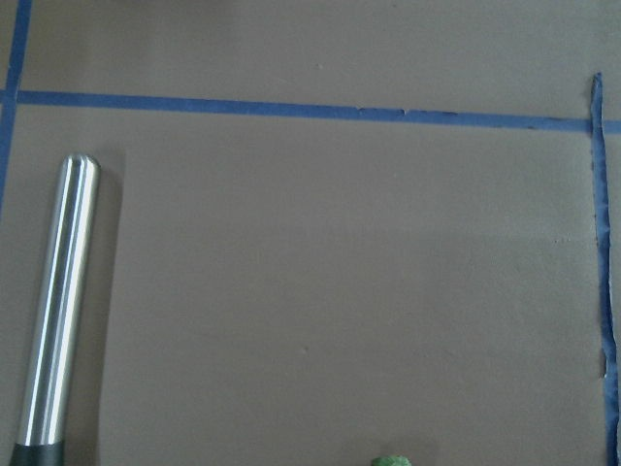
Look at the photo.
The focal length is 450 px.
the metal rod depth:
25.5 cm
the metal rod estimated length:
17.1 cm
